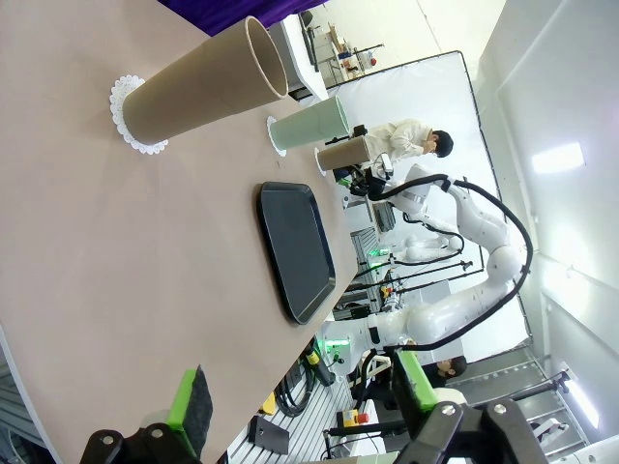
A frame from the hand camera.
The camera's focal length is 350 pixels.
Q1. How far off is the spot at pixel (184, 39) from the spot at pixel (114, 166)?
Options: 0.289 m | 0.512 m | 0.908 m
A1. 0.289 m

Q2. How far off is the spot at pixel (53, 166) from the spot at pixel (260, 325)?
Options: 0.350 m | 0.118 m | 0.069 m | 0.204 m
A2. 0.350 m

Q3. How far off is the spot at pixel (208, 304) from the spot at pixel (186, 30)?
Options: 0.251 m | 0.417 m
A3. 0.417 m

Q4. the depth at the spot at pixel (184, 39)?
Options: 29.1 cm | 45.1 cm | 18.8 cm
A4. 45.1 cm

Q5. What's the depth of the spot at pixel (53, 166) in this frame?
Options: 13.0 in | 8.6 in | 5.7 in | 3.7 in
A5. 8.6 in

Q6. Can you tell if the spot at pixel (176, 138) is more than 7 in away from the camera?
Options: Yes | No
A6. Yes

